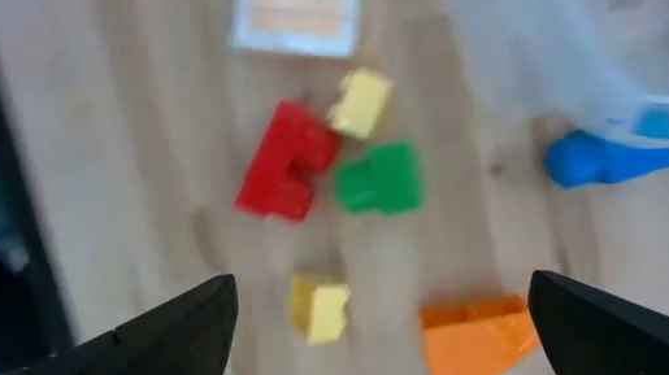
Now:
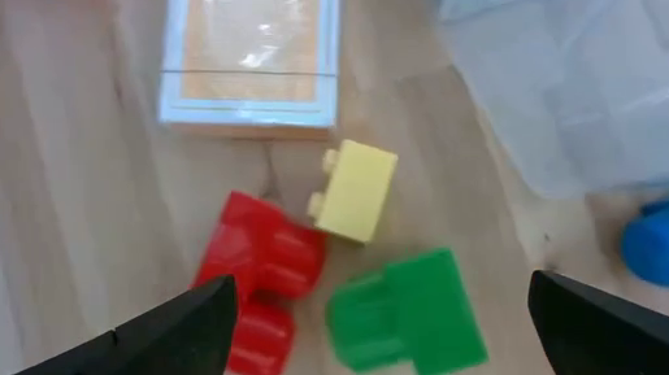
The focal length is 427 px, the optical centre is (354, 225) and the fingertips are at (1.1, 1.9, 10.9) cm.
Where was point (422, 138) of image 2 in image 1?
[415, 67]
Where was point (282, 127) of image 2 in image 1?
[316, 56]
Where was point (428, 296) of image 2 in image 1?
[390, 167]
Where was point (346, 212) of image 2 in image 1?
[352, 120]
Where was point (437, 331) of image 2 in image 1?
[392, 185]
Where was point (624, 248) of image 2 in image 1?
[547, 160]
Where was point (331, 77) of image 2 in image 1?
[350, 21]
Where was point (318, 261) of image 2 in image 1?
[333, 149]
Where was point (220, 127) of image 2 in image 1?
[275, 53]
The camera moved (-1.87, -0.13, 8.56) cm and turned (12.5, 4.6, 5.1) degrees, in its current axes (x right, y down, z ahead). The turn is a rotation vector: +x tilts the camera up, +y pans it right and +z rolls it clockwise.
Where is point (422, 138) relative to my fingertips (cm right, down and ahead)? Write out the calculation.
In image 1: (415, 67)
Lens distortion: small
Corrected for the turn = (415, 67) rotated by (-12.5, -4.6, -5.1) degrees = (369, 164)
Disparity in x = 369 - 422 = -53 px
Pixels from centre = 369 - 354 = 15 px
Depth = (focal length * move right - pixels from centre * move ahead) / disparity = (427 * (-1.87) - 15 * 8.56) / (-53) = (-798.49 - 128.4) / (-53) = -926.89 / (-53) = 17.5 cm
Right of the camera = (x - centre x) * depth / focal length = (422 - 354) * 17.5 / 427 = 2.8 cm
Down from the camera = (y - centre y) * depth / focal length = (138 - 225) * 17.5 / 427 = -3.6 cm
Offset = (right, down, depth) - fingertips = (2.8, -3.6, 17.5) - (1.1, 1.9, 10.9) = (1.7, -5.5, 6.6) cm
Between the fingers? no
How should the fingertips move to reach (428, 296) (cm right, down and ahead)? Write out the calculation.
In image 1: (390, 167)
Lens distortion: small
Corrected for the turn = (390, 167) rotated by (-12.5, -4.6, -5.1) degrees = (354, 259)
Disparity in x = 354 - 428 = -74 px
Pixels from centre = 354 - 354 = 0 px
Depth = (focal length * move right - pixels from centre * move ahead) / disparity = (427 * (-1.87) - 0 * 8.56) / (-74) = (-798.49 - 0) / (-74) = -798.49 / (-74) = 10.8 cm
Right of the camera = (x - centre x) * depth / focal length = (428 - 354) * 10.8 / 427 = 1.9 cm
Down from the camera = (y - centre y) * depth / focal length = (296 - 225) * 10.8 / 427 = 1.8 cm
Offset = (right, down, depth) - fingertips = (1.9, 1.8, 10.8) - (1.1, 1.9, 10.9) = (0.8, -0.1, -0.1) cm
Between the fingers? yes
